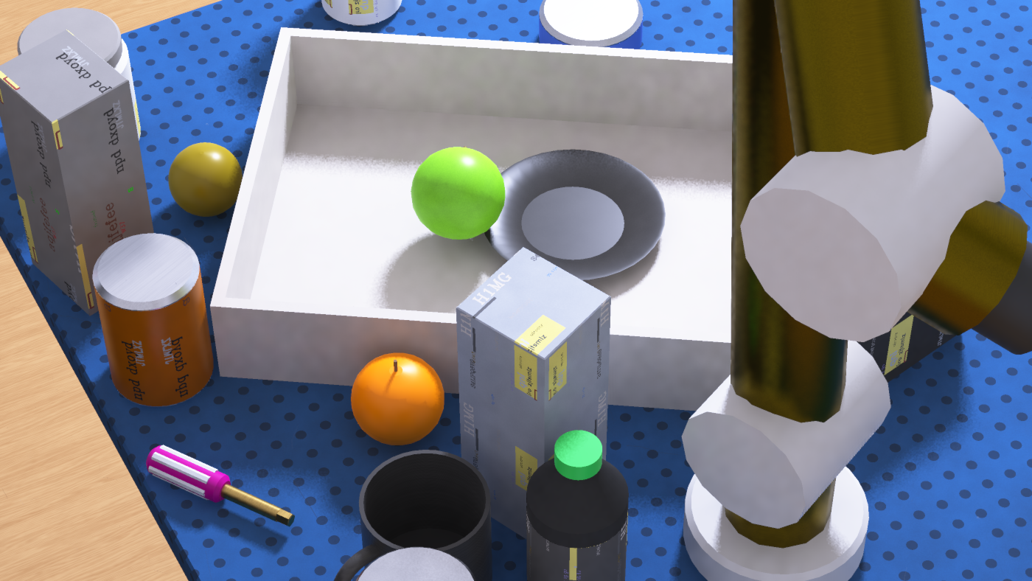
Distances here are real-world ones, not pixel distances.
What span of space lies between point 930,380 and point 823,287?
1.846 ft

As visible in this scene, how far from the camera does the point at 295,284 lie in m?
1.823

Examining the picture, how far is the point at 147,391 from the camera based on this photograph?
5.669ft

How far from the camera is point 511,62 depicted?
190.5cm

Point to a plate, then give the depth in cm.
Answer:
(579, 212), 186.8 cm

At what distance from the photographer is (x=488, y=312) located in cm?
153.9

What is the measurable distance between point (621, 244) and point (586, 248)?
0.086 ft

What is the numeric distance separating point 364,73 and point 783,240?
0.770 meters

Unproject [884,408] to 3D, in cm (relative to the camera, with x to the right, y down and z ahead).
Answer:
(23.8, 7.6, 157.4)

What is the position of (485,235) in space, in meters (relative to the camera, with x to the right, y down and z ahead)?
(-0.023, -0.041, 1.837)

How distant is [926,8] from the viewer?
6.694 ft

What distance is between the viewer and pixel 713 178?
1899 millimetres

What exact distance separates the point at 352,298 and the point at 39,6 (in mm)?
1752

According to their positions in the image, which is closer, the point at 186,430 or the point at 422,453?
the point at 422,453

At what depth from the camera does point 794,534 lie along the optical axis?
1604mm

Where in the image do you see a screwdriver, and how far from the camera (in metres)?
(208, 482), 1.673 metres

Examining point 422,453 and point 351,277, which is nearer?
point 422,453

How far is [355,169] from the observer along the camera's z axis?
1907mm
